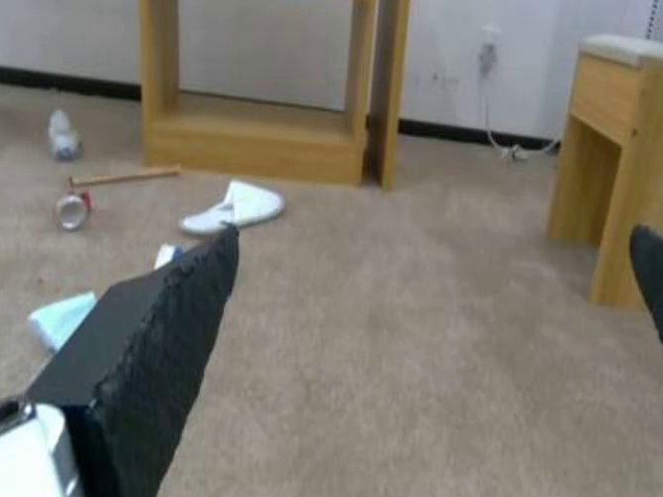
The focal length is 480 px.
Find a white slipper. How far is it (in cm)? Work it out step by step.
Pixel: (248, 205)
Edges: (181, 221), (275, 193)
Apparent size = sqrt((275 - 181)^2 + (221 - 193)^2) = 98 px
Physical size ≈ 21.7 cm
Depth = focal length * physical size / apparent size = 480 * 21.7 / 98 = 106.3 cm
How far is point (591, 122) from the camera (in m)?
1.100
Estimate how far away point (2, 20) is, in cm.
161.4
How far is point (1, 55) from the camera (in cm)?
163.8
